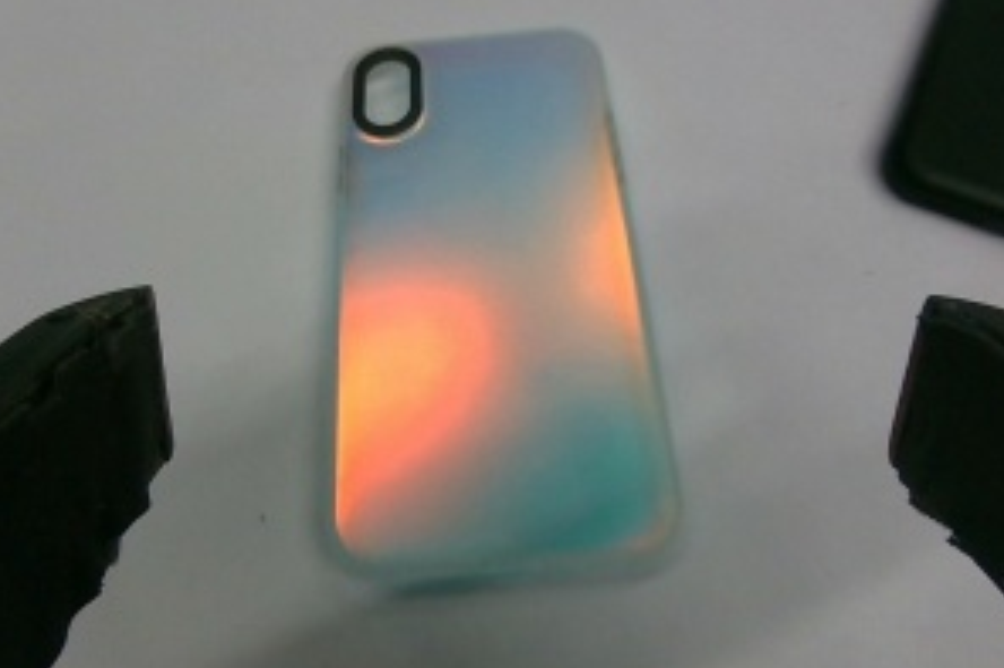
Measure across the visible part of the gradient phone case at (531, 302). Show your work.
Actual span ≈ 7.4 cm
Opposite edges: (342, 317), (639, 295)
Span in pixels = √((639 − 342)² + (317 − 295)²) = 298 px
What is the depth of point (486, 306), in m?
0.184
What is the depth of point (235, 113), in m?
0.217
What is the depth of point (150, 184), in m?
0.207
